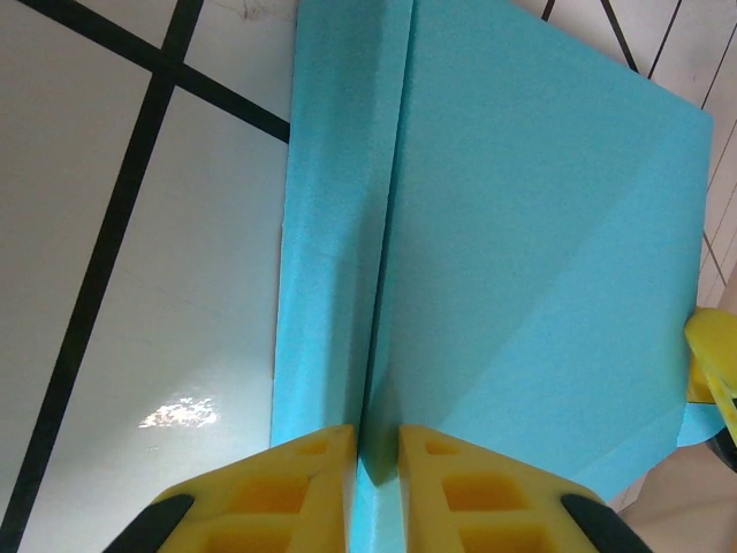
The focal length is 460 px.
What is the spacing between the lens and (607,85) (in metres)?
0.128

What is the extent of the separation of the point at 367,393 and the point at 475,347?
0.032m

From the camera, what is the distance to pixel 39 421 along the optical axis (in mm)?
79

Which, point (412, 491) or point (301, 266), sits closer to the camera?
point (412, 491)

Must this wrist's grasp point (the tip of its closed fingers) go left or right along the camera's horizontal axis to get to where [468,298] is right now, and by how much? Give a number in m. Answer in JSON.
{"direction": "right", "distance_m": 0.022}

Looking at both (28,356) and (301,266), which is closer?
(28,356)

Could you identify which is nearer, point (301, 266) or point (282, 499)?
point (282, 499)

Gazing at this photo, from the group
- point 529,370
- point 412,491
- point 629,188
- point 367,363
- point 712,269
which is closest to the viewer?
point 412,491

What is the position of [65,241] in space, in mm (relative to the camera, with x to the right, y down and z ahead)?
(-49, -6, 74)

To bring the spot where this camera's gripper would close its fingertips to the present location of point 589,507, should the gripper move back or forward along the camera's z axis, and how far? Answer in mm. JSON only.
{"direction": "back", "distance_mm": 33}

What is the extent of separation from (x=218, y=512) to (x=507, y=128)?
0.308 ft

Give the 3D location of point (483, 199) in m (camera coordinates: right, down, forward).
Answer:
(0.026, -0.018, 0.102)

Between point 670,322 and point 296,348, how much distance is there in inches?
6.79

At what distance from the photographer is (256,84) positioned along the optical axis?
8.8 cm

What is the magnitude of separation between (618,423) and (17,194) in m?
0.196

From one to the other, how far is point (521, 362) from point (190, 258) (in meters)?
0.087

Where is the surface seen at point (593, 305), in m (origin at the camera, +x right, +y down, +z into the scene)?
(0.072, 0.009, 0.144)

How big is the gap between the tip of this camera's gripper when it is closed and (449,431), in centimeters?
2.2

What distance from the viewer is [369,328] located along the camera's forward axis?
8.7 centimetres

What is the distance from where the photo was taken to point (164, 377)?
92 mm

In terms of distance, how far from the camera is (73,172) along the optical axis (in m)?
0.071

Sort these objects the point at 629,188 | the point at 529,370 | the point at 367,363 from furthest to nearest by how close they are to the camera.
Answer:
the point at 629,188 → the point at 529,370 → the point at 367,363

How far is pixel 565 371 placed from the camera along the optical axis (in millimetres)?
140

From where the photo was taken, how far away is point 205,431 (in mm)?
103

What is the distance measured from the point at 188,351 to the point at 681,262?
0.641 ft

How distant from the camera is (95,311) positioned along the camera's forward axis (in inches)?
3.14

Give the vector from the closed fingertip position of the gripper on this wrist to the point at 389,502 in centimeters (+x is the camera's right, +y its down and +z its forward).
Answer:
(0.3, 1.2, 0.0)
